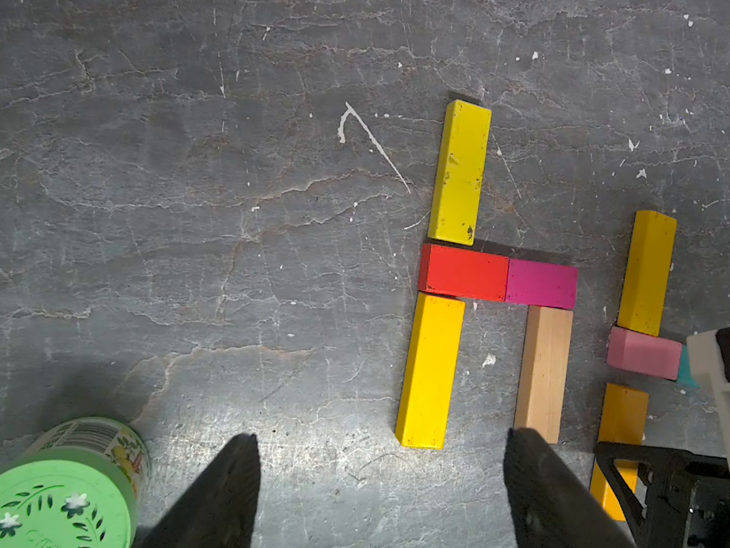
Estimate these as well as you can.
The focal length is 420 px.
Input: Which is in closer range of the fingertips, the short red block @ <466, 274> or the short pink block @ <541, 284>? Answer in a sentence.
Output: Checking the short red block @ <466, 274> against the short pink block @ <541, 284>, the one nearer my gripper is the short red block.
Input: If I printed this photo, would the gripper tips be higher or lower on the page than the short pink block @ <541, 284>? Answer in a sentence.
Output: The gripper tips are lower in the photo.
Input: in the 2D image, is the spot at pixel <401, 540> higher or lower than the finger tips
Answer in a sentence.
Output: The spot at pixel <401, 540> is lower in the 2D image.
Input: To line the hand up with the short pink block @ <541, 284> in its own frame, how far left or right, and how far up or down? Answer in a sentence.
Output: The sideways and vertical offset from the gripper's axis to the short pink block @ <541, 284> is 11.2cm right and 8.2cm down.
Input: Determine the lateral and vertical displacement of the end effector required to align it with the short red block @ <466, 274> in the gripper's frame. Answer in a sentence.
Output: The alignment correction needed for the short red block @ <466, 274> in the gripper's frame is 5.5cm right and 6.5cm down.
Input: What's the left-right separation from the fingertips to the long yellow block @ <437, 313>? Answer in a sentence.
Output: To line the gripper up with the long yellow block @ <437, 313>, it needs to move 3.5cm right.
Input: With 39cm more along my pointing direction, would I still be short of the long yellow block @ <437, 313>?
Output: Nope
